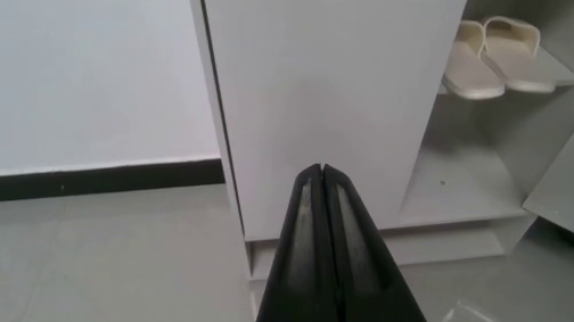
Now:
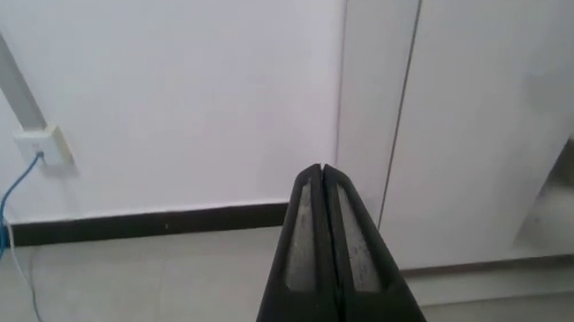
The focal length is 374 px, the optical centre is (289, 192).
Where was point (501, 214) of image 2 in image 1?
[379, 177]
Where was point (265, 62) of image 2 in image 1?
[122, 0]
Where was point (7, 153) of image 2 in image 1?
out of view
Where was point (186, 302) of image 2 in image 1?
[70, 268]
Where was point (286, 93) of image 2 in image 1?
[156, 39]
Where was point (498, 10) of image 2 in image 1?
out of view
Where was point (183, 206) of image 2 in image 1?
[71, 166]
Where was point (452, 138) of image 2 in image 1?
[288, 89]
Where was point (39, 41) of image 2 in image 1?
out of view
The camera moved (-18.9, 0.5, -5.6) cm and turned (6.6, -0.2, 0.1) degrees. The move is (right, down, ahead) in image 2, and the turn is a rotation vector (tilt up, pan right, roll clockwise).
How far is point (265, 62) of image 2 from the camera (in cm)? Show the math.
Match in image 1: (122, 0)
Lens distortion: small
Corrected for the turn = (122, 0) rotated by (-6.6, 0.2, -0.1) degrees = (132, 52)
Parallax in x = 132 − 265 = -133 px
Pixels from centre = 132 − 289 = -157 px
Depth = (focal length × move right − pixels from centre × move ahead) / parallax = (374 × (-18.9) − (-157) × (-5.6)) / (-133) = (-7068.6 − 879.2) / (-133) = -7947.8 / (-133) = 59.8 cm
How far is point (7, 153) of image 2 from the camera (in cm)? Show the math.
Match in image 1: out of view, so can't triangulate
Estimated depth ≈ 63.5 cm
